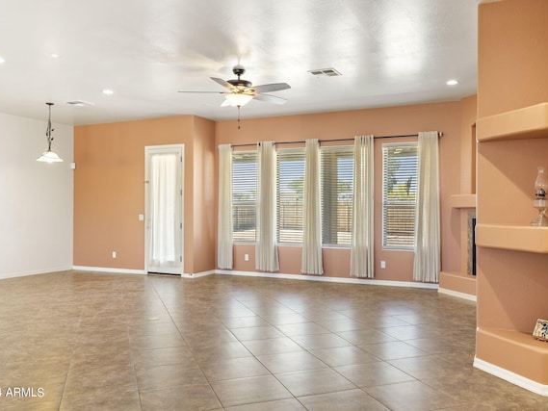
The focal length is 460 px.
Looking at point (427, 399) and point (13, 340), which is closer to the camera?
point (427, 399)

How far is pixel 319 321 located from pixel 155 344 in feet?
6.24

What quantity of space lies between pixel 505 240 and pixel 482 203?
431mm

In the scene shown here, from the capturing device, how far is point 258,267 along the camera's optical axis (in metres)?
8.72

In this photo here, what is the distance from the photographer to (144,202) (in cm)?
907

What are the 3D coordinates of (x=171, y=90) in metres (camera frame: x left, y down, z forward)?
(1.51, -1.70, 6.83)

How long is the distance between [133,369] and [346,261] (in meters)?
4.95

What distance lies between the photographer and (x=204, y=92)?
668 centimetres

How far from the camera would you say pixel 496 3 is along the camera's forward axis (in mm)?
3755

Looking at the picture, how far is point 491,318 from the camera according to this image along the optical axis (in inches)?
150

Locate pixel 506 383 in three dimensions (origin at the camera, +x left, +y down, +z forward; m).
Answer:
(-1.78, 1.37, 3.48)

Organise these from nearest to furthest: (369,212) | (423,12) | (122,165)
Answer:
(423,12), (369,212), (122,165)

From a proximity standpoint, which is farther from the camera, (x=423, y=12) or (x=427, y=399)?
(x=423, y=12)

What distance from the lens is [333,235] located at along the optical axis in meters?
8.25

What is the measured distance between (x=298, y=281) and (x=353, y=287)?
1.08 meters

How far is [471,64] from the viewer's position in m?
5.48

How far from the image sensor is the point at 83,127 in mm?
9810

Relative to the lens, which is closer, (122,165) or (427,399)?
(427,399)

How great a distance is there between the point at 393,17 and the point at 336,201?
4360 millimetres

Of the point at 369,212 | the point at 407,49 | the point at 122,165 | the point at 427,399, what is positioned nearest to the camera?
the point at 427,399

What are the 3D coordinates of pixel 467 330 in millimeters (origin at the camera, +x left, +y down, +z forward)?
(-2132, 1379, 5013)

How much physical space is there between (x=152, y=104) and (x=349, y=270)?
14.5ft

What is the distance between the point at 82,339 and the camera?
4.75 metres
